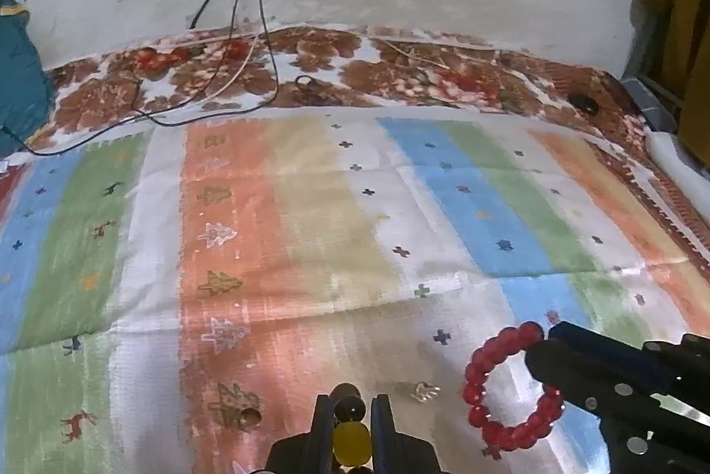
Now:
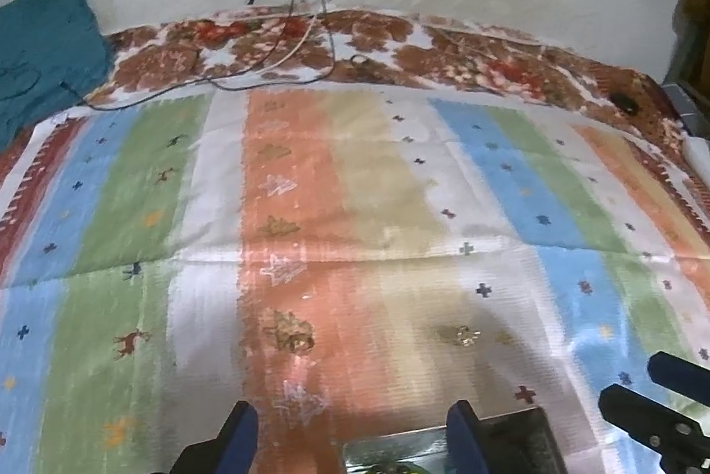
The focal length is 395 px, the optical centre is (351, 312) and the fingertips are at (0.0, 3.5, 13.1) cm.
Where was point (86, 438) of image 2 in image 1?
out of view
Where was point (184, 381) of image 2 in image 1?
[133, 468]
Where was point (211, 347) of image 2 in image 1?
[157, 429]
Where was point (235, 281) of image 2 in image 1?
[176, 352]
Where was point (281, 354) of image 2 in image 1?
[228, 432]
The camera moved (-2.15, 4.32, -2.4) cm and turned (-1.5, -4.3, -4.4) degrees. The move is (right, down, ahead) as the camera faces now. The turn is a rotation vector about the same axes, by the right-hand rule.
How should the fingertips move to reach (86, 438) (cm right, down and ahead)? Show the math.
In image 1: out of view, so can't triangulate
Depth ≈ 24.1 cm
Right of the camera ≈ -20.2 cm
Down from the camera ≈ 9.6 cm
Offset = (right, down, depth) - fingertips = (-20.2, 9.6, 24.1) - (0.0, 3.5, 13.1) = (-20.2, 6.1, 11.0) cm
Between the fingers? no
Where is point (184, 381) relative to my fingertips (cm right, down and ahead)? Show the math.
In image 1: (133, 468)
Lens distortion: too large to triangulate
Depth ≈ 28.2 cm
Right of the camera ≈ -12.9 cm
Down from the camera ≈ 5.3 cm
Offset = (right, down, depth) - fingertips = (-12.9, 5.3, 28.2) - (0.0, 3.5, 13.1) = (-12.9, 1.8, 15.1) cm
Between the fingers? no
